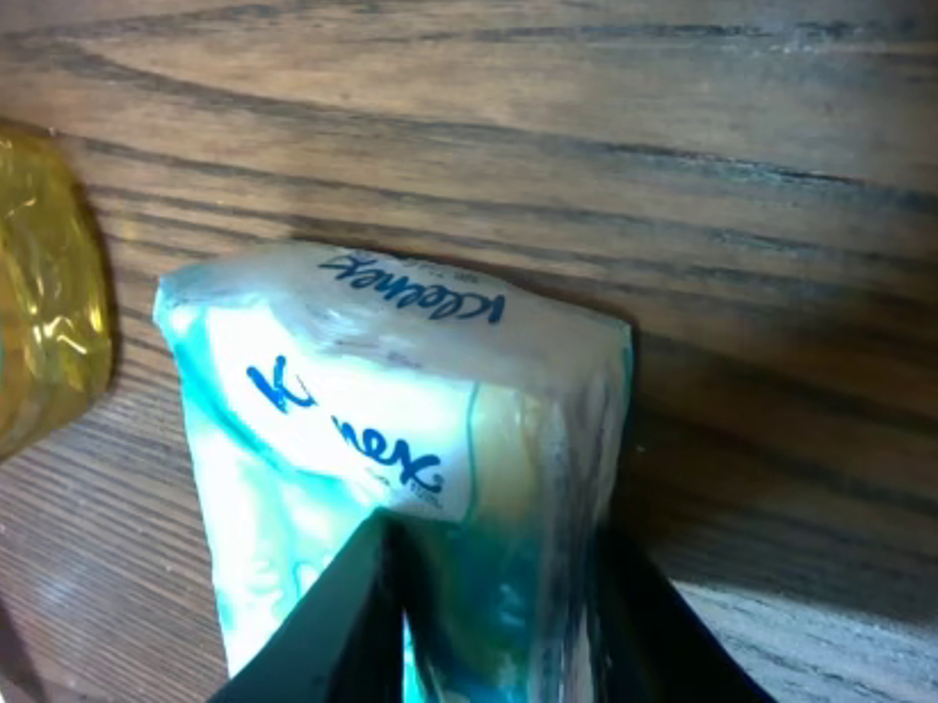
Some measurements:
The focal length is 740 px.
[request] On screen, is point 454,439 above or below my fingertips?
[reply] Above
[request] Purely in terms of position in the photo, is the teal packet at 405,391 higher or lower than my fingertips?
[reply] Higher
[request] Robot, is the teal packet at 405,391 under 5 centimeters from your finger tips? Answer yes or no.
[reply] Yes
